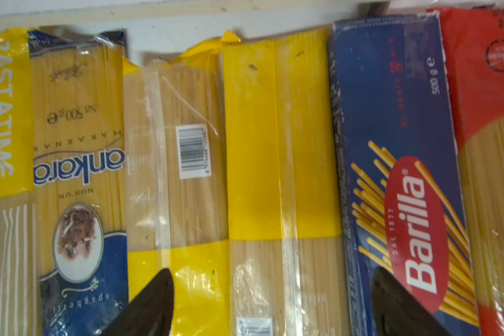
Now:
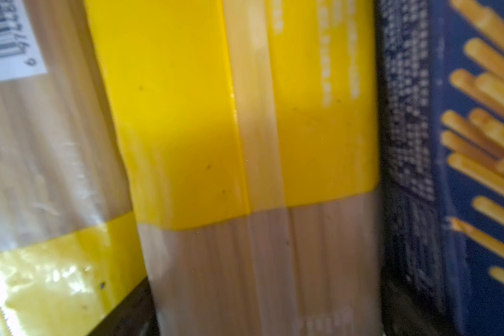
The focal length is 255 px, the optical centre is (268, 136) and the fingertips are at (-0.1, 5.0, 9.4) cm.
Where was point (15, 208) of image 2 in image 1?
[188, 229]
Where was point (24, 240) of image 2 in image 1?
[188, 243]
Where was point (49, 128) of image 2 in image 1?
[206, 197]
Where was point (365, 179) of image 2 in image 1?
[332, 230]
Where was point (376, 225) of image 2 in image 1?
[339, 252]
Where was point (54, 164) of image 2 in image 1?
[205, 212]
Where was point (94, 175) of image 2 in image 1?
[217, 219]
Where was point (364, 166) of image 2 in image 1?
[331, 224]
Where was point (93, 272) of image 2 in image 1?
[210, 264]
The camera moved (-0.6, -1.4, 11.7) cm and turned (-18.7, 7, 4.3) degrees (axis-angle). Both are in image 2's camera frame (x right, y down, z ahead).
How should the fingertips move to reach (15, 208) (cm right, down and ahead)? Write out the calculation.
In image 1: (188, 229)
Lens distortion: small
Corrected for the turn = (188, 229) rotated by (18.7, -7, -4.3) degrees = (163, 151)
Parallax in x = 163 - 15 = 148 px
Pixels from centre = 163 - 268 = -105 px
Depth = (focal length · move right - pixels from centre · move ahead) / parallax = (255 · (-0.6) - (-105) · 11.7) / 148 = (-153 - (-1228.5)) / 148 = 1075.5 / 148 = 7.3 cm
Right of the camera ≈ -7.2 cm
Down from the camera ≈ 1.9 cm
From the fingertips = (right, down, depth) - fingertips = (-7.2, 1.9, 7.3) - (-0.1, 5.0, 9.4) = (-7.1, -3.1, -2.1) cm
Between the fingers? no
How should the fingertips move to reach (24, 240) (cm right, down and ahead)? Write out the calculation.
In image 1: (188, 243)
Lens distortion: small
Corrected for the turn = (188, 243) rotated by (18.7, -7, -4.3) degrees = (165, 163)
Parallax in x = 165 - 24 = 141 px
Pixels from centre = 165 - 268 = -103 px
Depth = (focal length · move right - pixels from centre · move ahead) / parallax = (255 · (-0.6) - (-103) · 11.7) / 141 = (-153 - (-1205.1)) / 141 = 1052.1 / 141 = 7.5 cm
Right of the camera ≈ -7.2 cm
Down from the camera ≈ 2.9 cm
From the fingertips = (right, down, depth) - fingertips = (-7.2, 2.9, 7.5) - (-0.1, 5.0, 9.4) = (-7.1, -2.1, -1.9) cm
Between the fingers? no
